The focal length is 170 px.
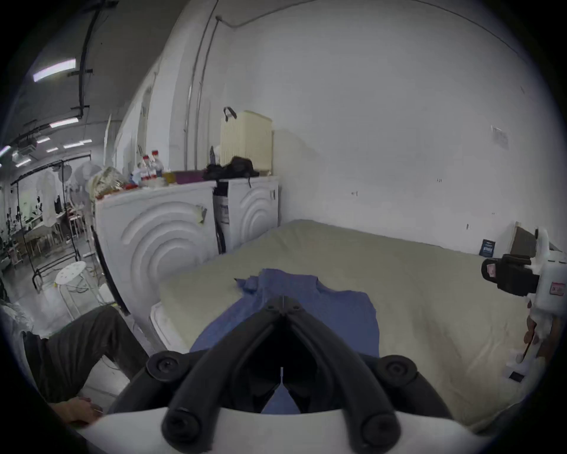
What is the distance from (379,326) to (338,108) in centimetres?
138.1

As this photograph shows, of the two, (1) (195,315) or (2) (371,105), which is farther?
(2) (371,105)

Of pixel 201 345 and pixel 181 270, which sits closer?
pixel 201 345

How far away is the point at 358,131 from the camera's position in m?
1.026

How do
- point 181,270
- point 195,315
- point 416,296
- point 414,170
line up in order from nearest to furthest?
1. point 195,315
2. point 416,296
3. point 181,270
4. point 414,170

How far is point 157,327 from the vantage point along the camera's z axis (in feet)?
1.196

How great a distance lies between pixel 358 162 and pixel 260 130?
0.776 metres

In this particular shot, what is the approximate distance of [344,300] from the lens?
46.9 cm

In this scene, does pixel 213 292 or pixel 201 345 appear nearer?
pixel 201 345

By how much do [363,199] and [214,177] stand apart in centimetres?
103.4

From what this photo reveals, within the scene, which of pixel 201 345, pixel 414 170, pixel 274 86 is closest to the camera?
pixel 201 345

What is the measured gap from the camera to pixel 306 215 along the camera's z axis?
1.419m

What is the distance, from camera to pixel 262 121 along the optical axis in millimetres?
1129

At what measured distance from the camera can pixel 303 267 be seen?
2.193 ft

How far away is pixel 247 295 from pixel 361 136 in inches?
48.70

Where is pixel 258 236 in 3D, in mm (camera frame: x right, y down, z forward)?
(-183, 59, 1190)

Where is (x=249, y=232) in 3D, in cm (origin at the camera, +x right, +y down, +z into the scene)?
(-22.8, 2.9, 108.6)

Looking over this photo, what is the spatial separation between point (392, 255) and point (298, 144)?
1.092 metres

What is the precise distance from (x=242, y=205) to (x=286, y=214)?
23.54 inches

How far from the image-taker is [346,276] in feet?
1.979

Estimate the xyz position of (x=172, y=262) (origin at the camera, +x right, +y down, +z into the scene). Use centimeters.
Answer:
(-48.5, 15.3, 62.0)

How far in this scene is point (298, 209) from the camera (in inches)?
56.93

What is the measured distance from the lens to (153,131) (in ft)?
4.324
